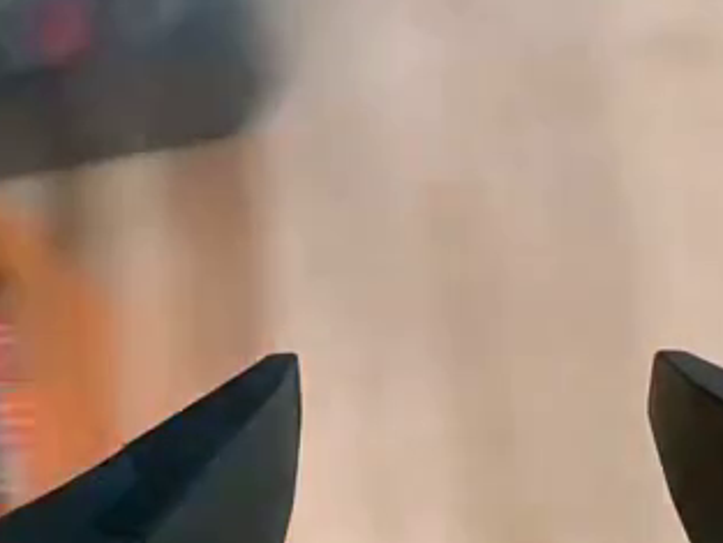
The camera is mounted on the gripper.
please estimate depth for the spot at pixel (634, 56)
Reply in plain English. About 0.277 metres.
Is the spot at pixel (239, 417) or the spot at pixel (294, 192) the nearer one? Reply in plain English. It looks like the spot at pixel (239, 417) is nearer.
I'd like the distance from the camera to the spot at pixel (236, 398). Reply in plain English. 0.089 metres or so.
From this vantage point, how far off is the spot at pixel (398, 366)? Reply in plain English. 0.263 metres or so.
What depth would a depth sensor at the camera report for the spot at pixel (585, 132)? Reply in plain English. Somewhere near 0.272 metres.
From the camera, how far is the spot at pixel (116, 271)? Reply in plain English. I'd estimate 0.286 metres.
